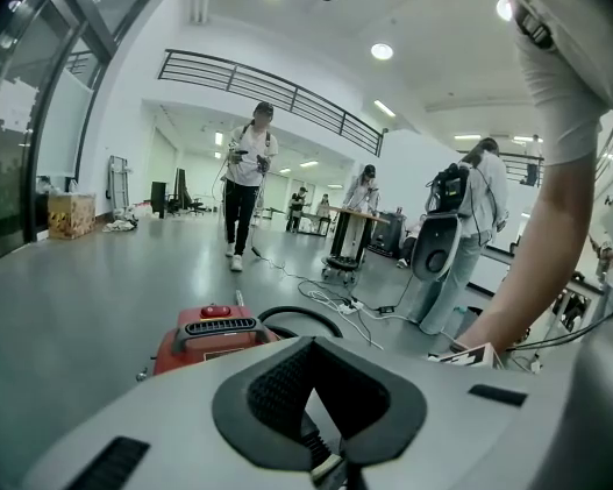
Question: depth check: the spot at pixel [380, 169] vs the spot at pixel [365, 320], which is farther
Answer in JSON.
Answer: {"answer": "spot at pixel [380, 169]"}

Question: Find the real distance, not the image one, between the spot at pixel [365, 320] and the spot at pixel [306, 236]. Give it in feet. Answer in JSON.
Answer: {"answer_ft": 11.7}

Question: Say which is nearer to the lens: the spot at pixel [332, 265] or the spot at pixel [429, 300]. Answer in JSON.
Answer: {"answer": "spot at pixel [429, 300]"}

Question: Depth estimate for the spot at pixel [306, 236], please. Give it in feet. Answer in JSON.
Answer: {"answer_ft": 15.4}

